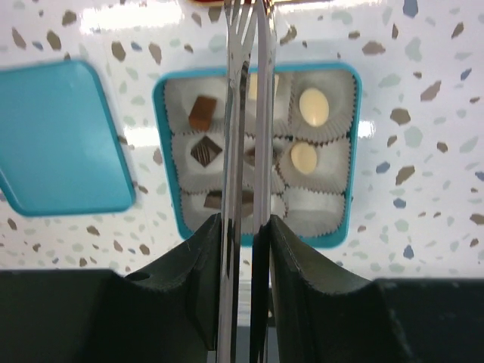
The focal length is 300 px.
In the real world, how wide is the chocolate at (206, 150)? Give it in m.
0.027 meters

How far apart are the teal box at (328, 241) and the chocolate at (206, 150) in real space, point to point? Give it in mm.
168 millimeters

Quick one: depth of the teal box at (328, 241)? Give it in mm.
327 millimeters

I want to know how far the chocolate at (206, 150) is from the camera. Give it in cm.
32.7 centimeters

